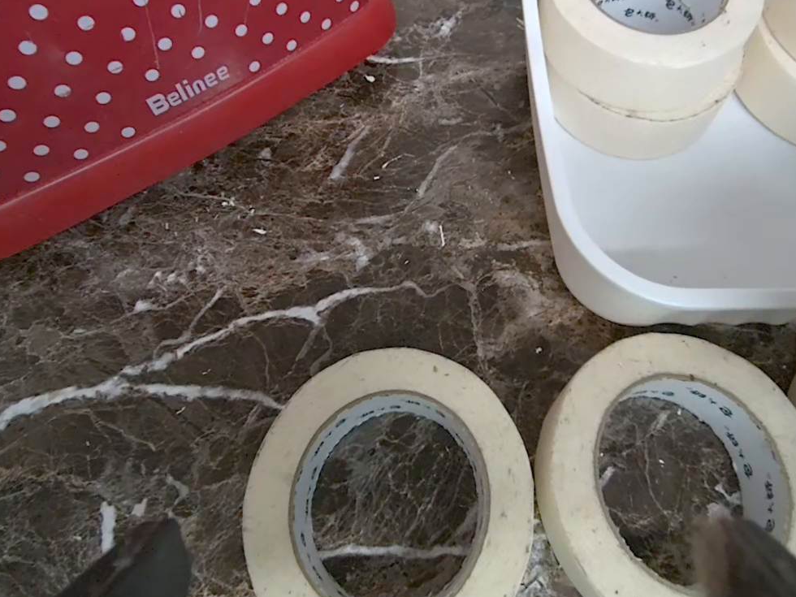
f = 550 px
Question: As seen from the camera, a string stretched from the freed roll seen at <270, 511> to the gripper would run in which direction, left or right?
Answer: Right.

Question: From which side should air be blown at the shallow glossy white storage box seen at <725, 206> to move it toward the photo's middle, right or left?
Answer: Right.

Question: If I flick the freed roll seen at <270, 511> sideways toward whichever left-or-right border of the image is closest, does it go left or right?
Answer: Left.

